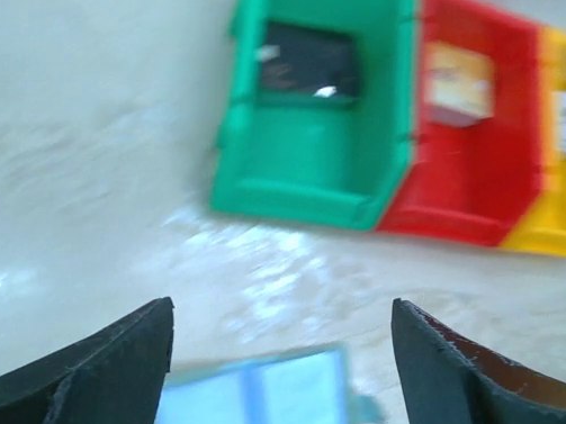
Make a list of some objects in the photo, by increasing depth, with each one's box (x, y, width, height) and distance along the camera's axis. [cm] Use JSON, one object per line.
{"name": "black box", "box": [258, 22, 102, 77], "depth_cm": 31.9}
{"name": "beige box", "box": [428, 42, 66, 85], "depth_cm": 36.8}

